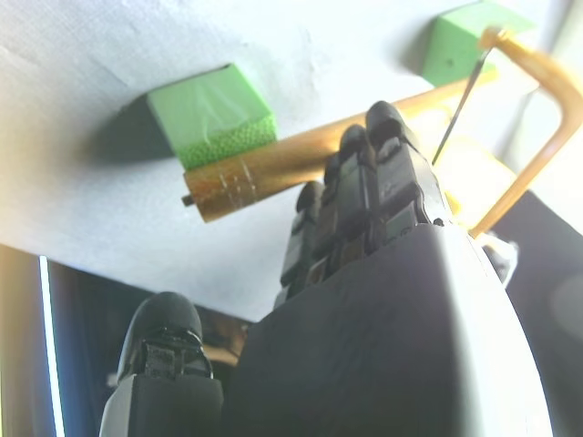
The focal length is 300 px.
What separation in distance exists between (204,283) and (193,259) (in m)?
0.051

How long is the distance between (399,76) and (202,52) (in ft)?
0.625

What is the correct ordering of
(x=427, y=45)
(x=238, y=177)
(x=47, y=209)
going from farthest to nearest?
(x=427, y=45)
(x=47, y=209)
(x=238, y=177)

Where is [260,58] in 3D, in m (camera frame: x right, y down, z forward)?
(-0.036, -0.122, 0.210)

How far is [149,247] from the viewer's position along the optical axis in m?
0.273

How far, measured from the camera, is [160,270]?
11.90 inches

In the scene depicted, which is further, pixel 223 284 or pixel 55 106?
pixel 223 284

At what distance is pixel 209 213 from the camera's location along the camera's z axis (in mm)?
148

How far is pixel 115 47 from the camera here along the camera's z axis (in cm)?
16.3

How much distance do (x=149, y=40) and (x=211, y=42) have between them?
0.117 feet

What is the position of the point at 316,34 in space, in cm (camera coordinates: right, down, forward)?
(0.3, -14.6, 22.0)

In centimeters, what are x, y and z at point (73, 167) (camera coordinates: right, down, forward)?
(-15.6, -4.2, 19.5)

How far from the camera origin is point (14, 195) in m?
0.187

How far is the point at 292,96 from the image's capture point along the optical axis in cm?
24.6

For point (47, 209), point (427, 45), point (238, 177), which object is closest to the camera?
point (238, 177)

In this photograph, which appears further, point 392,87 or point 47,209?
point 392,87

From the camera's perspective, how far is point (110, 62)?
0.546 feet

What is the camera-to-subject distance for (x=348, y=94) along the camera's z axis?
0.274m

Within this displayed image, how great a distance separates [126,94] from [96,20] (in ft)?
0.131

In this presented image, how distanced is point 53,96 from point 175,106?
0.221 ft

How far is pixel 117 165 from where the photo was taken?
0.685 feet

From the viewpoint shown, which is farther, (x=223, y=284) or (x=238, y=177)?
(x=223, y=284)

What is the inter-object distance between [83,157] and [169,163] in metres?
0.053
